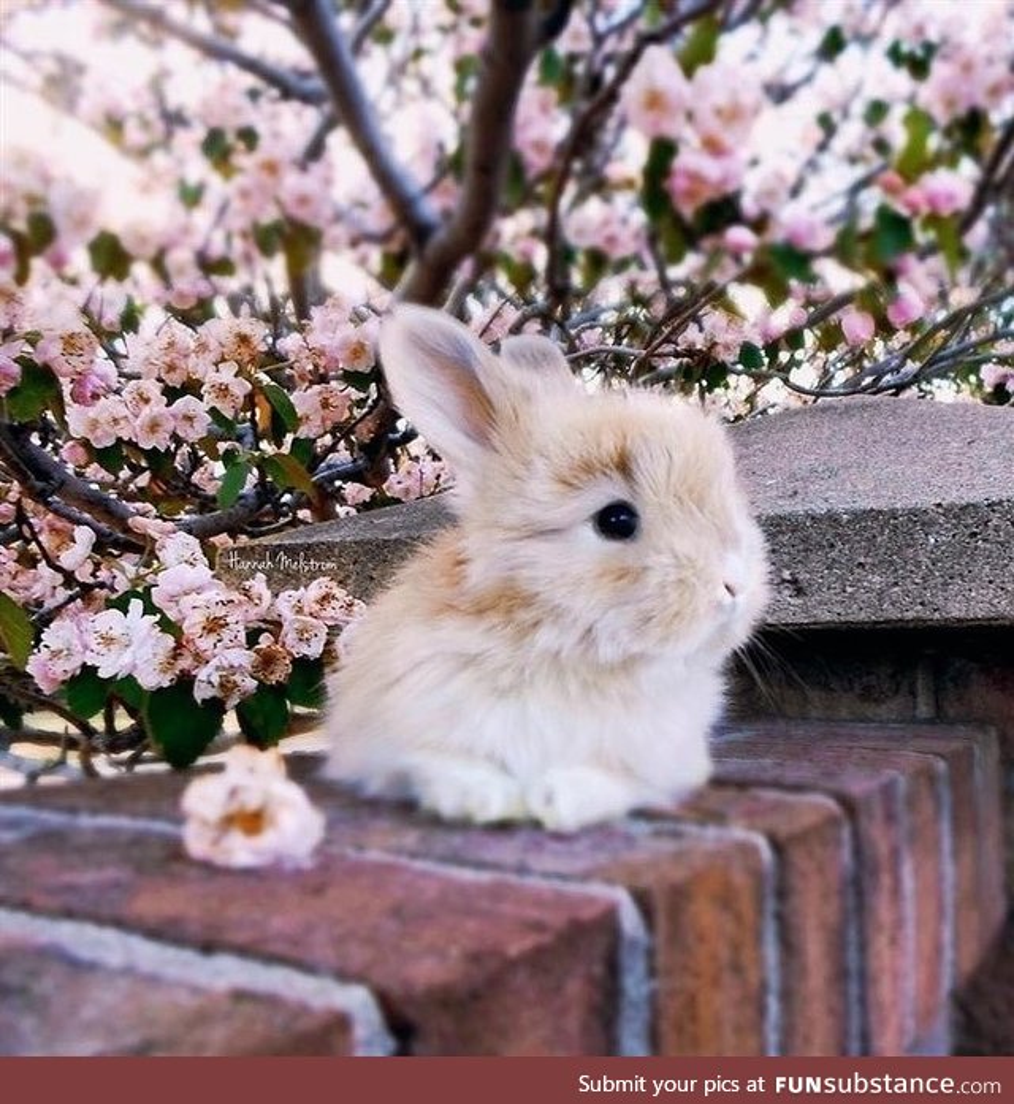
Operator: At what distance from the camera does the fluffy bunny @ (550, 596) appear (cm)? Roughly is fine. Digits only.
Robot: 47
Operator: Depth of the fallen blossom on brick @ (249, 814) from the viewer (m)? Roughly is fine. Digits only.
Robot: 0.39
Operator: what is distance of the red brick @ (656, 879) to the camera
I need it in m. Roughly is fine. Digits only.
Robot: 0.38
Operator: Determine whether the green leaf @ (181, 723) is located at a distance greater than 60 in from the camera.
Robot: Nope.
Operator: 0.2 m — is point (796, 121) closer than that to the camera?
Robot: Nope.
